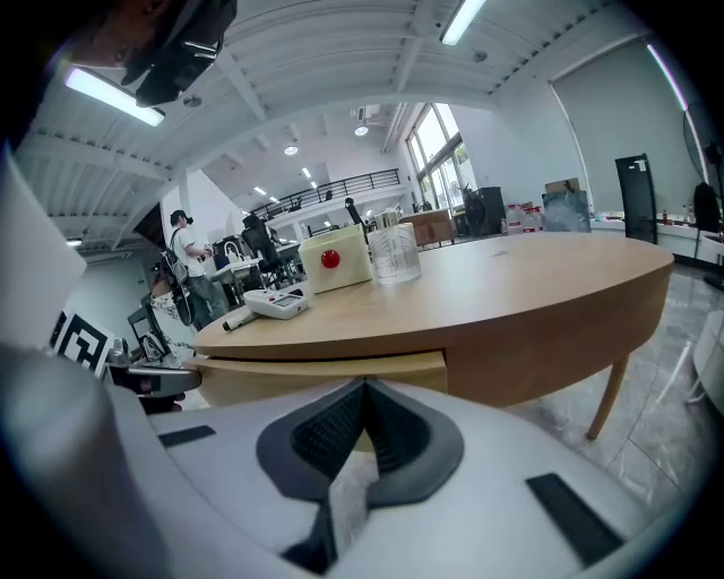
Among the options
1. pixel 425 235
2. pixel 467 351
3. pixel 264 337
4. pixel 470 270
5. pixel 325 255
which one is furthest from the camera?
pixel 425 235

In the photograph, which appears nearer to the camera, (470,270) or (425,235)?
(470,270)

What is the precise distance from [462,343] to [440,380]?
2.8cm

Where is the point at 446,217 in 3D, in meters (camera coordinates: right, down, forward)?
(0.946, -0.888, 1.807)

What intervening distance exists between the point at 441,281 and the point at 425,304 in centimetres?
6.7

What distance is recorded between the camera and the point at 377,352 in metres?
0.11

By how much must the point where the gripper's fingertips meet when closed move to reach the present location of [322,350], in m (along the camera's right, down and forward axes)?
(-0.025, -0.010, 0.017)

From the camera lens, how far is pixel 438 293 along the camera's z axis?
0.500 ft

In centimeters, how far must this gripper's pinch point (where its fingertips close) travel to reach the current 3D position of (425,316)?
6.3

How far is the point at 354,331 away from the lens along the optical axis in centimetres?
12.4

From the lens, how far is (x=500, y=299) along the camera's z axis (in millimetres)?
107

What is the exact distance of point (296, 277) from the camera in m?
1.93

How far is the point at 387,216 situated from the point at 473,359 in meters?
0.20

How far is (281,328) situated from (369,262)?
182 millimetres

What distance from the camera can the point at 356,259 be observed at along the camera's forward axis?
281mm

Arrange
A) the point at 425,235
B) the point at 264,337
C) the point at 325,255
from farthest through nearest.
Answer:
the point at 425,235
the point at 325,255
the point at 264,337

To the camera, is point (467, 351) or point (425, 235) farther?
point (425, 235)

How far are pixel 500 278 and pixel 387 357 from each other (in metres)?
0.14

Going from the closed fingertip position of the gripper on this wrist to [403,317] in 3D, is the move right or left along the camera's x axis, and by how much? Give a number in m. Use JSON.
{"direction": "right", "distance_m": 0.035}

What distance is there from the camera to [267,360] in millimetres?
144

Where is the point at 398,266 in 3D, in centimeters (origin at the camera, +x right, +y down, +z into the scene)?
(4.4, -3.6, 22.1)

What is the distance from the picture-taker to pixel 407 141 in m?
5.50

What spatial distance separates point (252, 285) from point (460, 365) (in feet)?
9.29

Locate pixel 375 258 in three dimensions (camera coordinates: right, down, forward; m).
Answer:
(0.013, -0.049, 0.239)

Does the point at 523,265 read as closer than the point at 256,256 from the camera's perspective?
Yes

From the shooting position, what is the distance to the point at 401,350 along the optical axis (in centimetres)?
10.9
